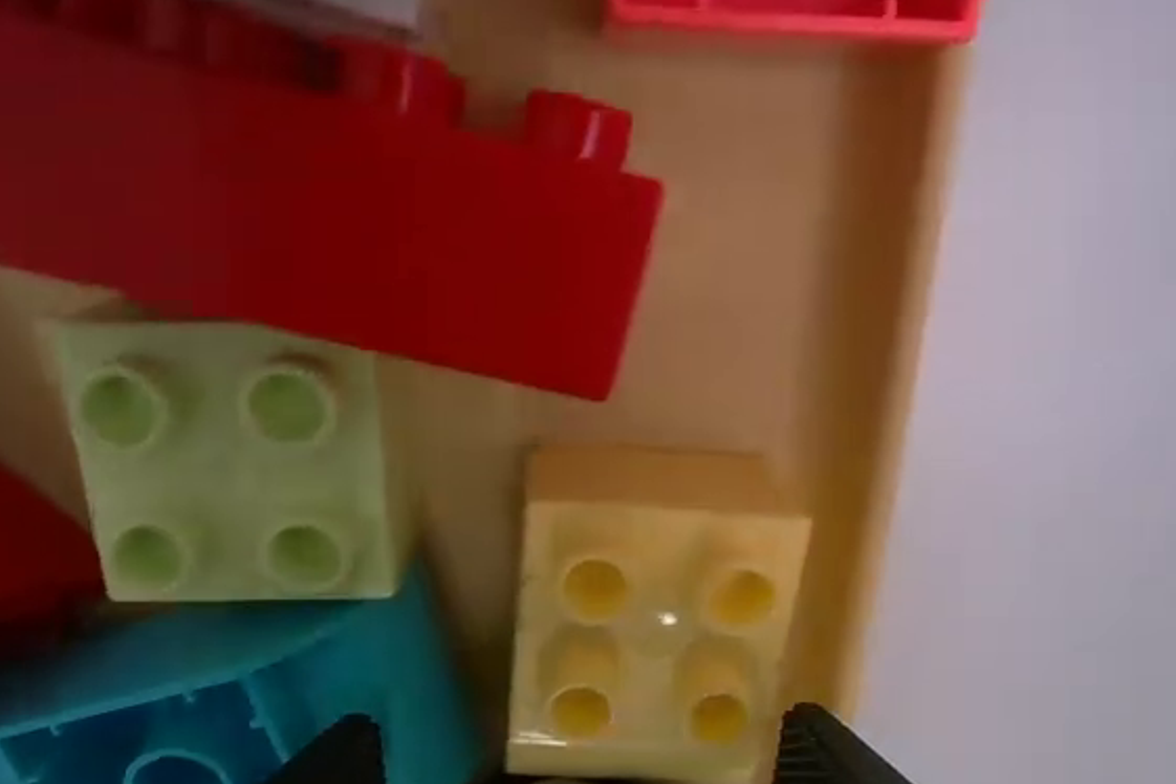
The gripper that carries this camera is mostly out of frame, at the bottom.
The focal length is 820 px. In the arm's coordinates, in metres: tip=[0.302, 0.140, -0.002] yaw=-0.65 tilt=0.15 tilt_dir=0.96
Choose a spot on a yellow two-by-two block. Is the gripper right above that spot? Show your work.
Yellow two-by-two block: at (659, 615)
Spot straight below the gripper: (584, 734)
Error right in the picture ≈ 0.008 m
Error up in the picture ≈ 0.016 m
Picture right, in the arm's axes = (cos(yaw), sin(yaw)) = (cos(-0.65), sin(-0.65)) = (0.796, -0.605)
Picture up, in the arm's axes = (-sin(yaw), cos(yaw)) = (0.605, 0.796)
Move = error right × picture right + error up × picture up = 0.008 × (0.796, -0.605) + 0.016 × (0.605, 0.796) = (0.016, 0.008) m
Goal = tip + move = (0.302, 0.140) + (0.016, 0.008) = (0.318, 0.148) m
Length of the move = √(0.016² + 0.008²) = 0.018 m
Lined up (within 0.02 m)? 0.018 < 0.02, so yes
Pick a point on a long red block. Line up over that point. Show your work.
Long red block: at (311, 181)
Spot straight below the gripper: (584, 734)
Error right in the picture ≈ -0.022 m
Error up in the picture ≈ 0.064 m
Picture right, in the arm's axes = (cos(yaw), sin(yaw)) = (cos(-0.65), sin(-0.65)) = (0.796, -0.605)
Picture up, in the arm's axes = (-sin(yaw), cos(yaw)) = (0.605, 0.796)
Move = error right × picture right + error up × picture up = -0.022 × (0.796, -0.605) + 0.064 × (0.605, 0.796) = (0.021, 0.064) m
Goal = tip + move = (0.302, 0.140) + (0.021, 0.064) = (0.323, 0.204) m
Length of the move = √(0.021² + 0.064²) = 0.067 m
Lined up before the move (within 0.02 m)? 0.067 ≥ 0.02, so no
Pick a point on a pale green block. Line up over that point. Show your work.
Pale green block: at (227, 455)
Spot straight below the gripper: (584, 734)
Error right in the picture ≈ -0.038 m
Error up in the picture ≈ 0.037 m
Picture right, in the arm's axes = (cos(yaw), sin(yaw)) = (cos(-0.65), sin(-0.65)) = (0.796, -0.605)
Picture up, in the arm's axes = (-sin(yaw), cos(yaw)) = (0.605, 0.796)
Move = error right × picture right + error up × picture up = -0.038 × (0.796, -0.605) + 0.037 × (0.605, 0.796) = (-0.008, 0.052) m
Goal = tip + move = (0.302, 0.140) + (-0.008, 0.052) = (0.294, 0.192) m
Length of the move = √((-0.008)² + 0.052²) = 0.053 m
Lined up before the move (within 0.02 m)? 0.053 ≥ 0.02, so no
